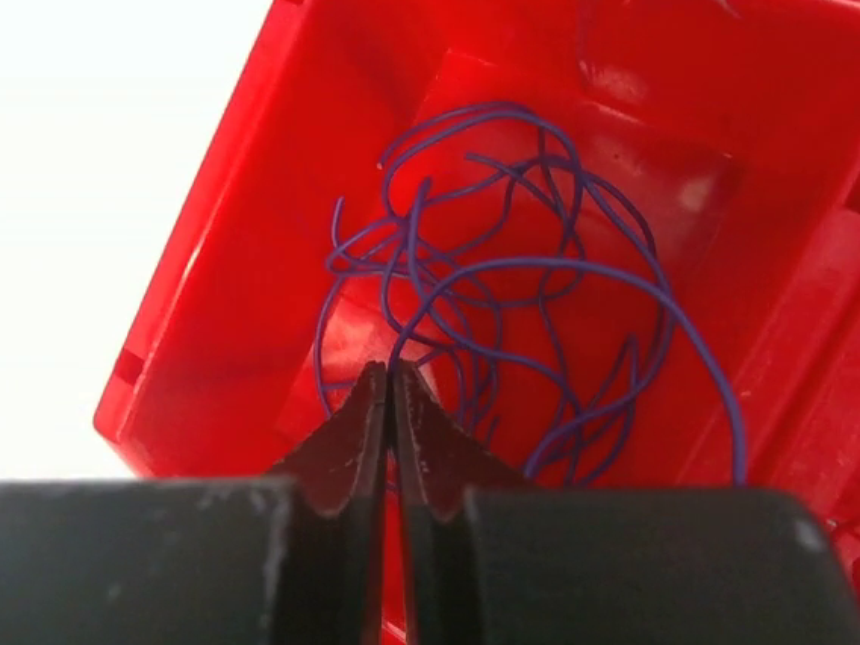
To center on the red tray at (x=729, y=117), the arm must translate right.
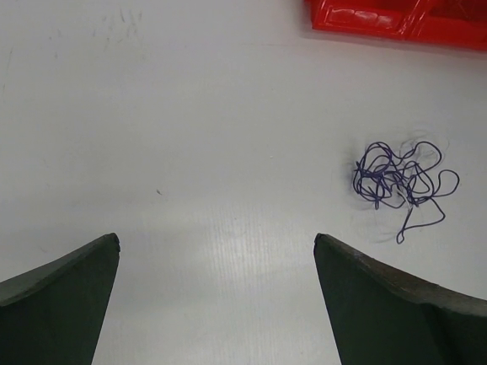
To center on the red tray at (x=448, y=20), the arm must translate right.
